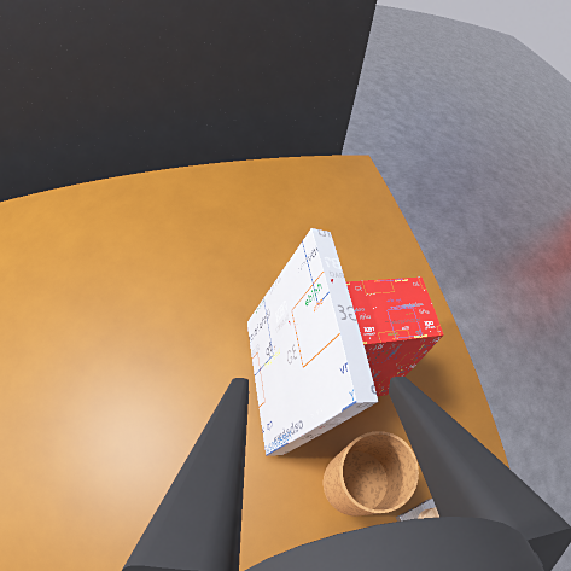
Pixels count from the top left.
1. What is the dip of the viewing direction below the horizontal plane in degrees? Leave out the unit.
55
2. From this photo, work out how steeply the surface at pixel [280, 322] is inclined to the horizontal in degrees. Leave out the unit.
72
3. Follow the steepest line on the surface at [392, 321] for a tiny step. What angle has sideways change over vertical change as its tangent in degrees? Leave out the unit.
90
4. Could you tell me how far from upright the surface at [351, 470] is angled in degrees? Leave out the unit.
90
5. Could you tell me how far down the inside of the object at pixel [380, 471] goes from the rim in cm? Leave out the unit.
7
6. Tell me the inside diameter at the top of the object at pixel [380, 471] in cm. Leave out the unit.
7
